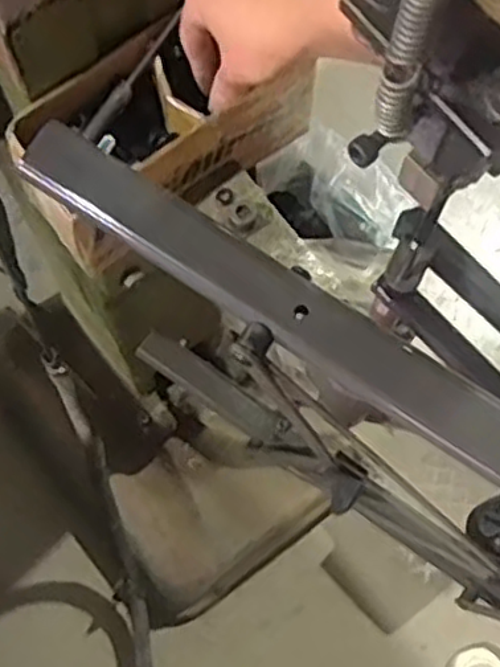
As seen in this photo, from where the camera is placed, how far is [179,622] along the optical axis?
1.21 metres

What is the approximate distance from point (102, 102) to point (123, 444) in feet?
2.42

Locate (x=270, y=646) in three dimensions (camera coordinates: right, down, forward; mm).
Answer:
(31, 476, 1231)

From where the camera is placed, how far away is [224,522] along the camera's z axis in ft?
4.06

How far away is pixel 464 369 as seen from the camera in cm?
40.4

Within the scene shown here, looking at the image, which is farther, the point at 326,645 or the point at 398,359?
the point at 326,645

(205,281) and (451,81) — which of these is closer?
(451,81)

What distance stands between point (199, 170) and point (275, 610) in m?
0.88

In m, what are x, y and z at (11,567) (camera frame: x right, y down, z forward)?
(-0.365, 0.357, 1.238)

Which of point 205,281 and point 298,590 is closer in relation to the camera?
point 205,281

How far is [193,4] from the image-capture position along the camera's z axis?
18.74 inches

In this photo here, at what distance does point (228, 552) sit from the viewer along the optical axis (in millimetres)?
1237

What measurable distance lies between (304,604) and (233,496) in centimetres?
20.4

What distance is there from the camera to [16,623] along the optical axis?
121.9cm

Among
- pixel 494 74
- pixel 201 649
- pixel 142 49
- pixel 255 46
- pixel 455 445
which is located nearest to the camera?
pixel 494 74

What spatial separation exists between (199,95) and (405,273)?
0.721ft

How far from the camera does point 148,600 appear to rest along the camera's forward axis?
120.6cm

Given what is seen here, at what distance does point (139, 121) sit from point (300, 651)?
93.9 cm

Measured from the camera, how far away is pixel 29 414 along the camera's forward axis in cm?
124.1

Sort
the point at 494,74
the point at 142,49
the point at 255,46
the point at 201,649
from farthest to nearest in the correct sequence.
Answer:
the point at 201,649
the point at 142,49
the point at 255,46
the point at 494,74

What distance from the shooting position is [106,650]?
1.24 m

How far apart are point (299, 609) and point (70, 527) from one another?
1.247 ft

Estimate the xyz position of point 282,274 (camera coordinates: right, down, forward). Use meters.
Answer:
(0.013, -0.024, 0.348)
